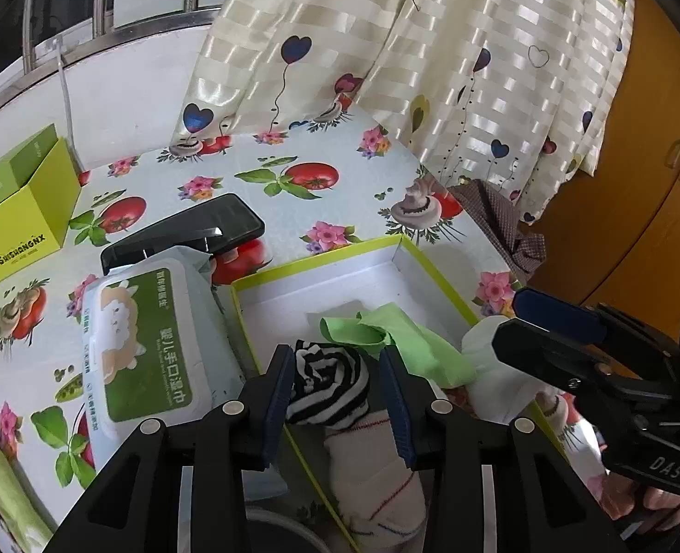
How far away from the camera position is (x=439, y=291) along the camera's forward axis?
22.1 centimetres

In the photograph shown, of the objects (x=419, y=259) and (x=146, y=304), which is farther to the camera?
(x=419, y=259)

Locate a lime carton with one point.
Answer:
(17,212)

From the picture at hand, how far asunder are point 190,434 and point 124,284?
4.21 inches

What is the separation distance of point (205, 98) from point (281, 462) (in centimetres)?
42.2

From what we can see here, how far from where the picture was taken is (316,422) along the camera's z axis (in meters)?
0.126

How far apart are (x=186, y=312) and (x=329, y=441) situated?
3.87 inches

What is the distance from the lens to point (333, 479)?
116 millimetres

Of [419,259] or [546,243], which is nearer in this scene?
[419,259]

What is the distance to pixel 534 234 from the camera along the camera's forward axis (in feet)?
1.507

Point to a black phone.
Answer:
(183,239)

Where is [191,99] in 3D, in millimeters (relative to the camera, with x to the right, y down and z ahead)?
(-206, -251, 302)

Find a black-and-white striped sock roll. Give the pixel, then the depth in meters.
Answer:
(326, 382), 0.135 meters

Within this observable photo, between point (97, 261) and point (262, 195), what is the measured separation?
0.658 feet

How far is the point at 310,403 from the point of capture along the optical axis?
128 mm

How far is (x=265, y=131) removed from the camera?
0.410 metres

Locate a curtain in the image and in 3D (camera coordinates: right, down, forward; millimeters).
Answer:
(428,64), at (157, -370, 376)

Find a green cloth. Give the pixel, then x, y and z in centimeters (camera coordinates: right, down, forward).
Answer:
[410,341], at (3.9, 3.5, 14.9)

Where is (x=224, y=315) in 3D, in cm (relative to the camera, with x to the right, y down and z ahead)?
(-7.9, 2.6, 18.3)

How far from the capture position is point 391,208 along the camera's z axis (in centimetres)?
31.5

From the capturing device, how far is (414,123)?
1.498ft
